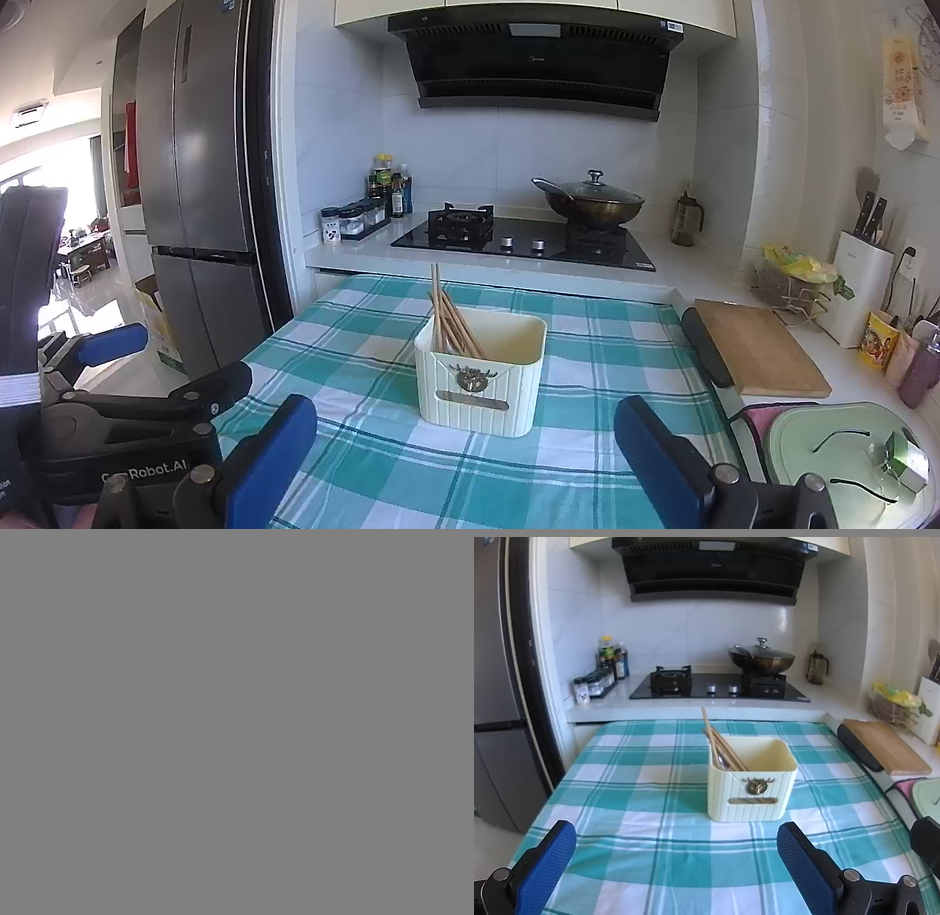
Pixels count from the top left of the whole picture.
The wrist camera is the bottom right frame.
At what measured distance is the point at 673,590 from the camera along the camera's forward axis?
110.6 cm

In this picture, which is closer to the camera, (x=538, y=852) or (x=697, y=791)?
(x=538, y=852)

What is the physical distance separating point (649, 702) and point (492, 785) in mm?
1047

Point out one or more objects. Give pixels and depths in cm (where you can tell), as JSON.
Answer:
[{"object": "gas hob", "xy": [718, 688], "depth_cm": 106.6}, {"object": "wooden cutting board", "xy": [883, 752]}, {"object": "teal checked tablecloth", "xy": [638, 871], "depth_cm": 33.3}, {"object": "knife block", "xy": [934, 713]}, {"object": "metal spoon", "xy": [721, 762]}, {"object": "lidded wok", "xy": [761, 658], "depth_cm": 96.5}]

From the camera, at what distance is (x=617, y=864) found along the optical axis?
339 millimetres

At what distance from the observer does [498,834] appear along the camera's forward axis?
1.046 m

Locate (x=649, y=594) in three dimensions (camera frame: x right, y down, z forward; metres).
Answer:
(-0.275, -0.699, 1.102)

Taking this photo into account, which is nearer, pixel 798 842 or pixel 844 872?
pixel 844 872

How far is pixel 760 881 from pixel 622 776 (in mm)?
412

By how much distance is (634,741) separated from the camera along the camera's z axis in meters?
0.733

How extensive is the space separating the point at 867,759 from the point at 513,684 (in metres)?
1.246

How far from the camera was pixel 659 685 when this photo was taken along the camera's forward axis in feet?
3.433

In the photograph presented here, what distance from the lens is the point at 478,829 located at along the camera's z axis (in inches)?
40.40

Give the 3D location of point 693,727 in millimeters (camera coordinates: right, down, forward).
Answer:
(-46, 4, 821)

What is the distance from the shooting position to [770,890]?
1.014 feet

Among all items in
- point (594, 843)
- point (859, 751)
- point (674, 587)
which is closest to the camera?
point (594, 843)

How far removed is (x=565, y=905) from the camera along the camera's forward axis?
0.809ft

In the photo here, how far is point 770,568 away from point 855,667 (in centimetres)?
62.2
